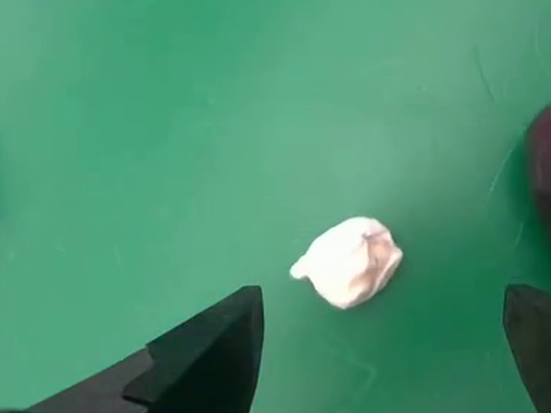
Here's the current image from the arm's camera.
1. How far across, left or right, is the small white bulb from the jaws?
6 mm left
2. how far is the small white bulb in front of gripper along the direction its pointing
51 mm
